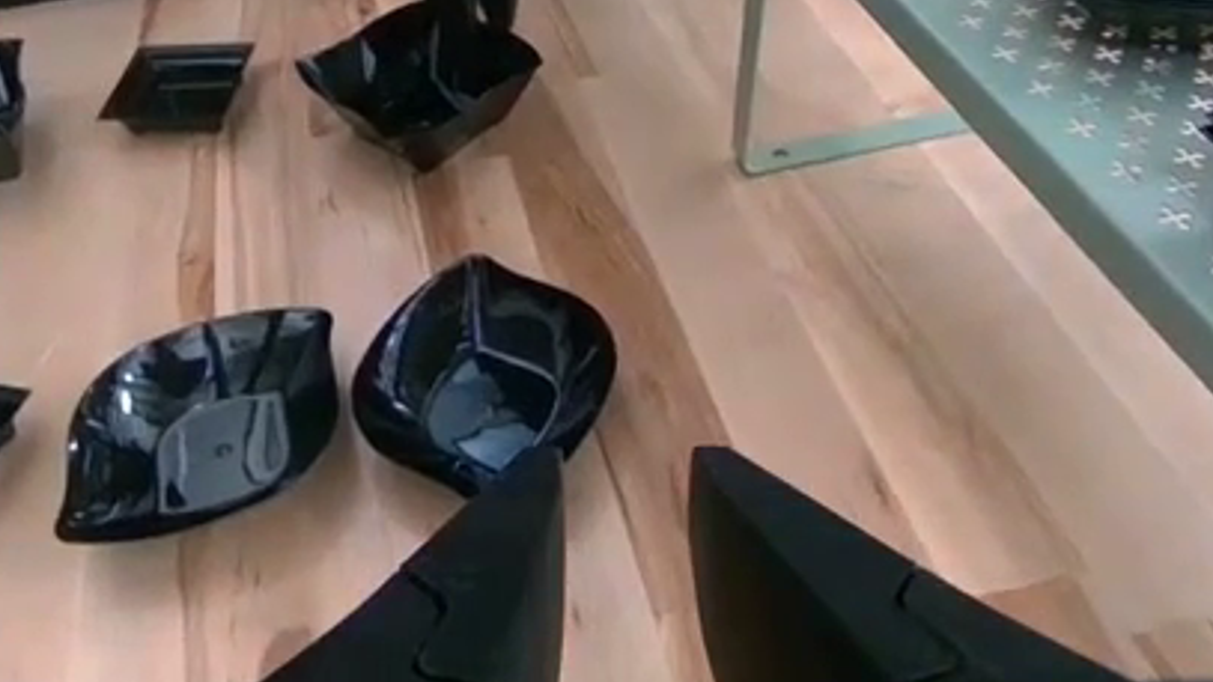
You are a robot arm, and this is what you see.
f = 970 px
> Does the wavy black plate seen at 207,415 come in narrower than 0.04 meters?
no
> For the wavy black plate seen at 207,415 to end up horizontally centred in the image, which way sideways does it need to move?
right
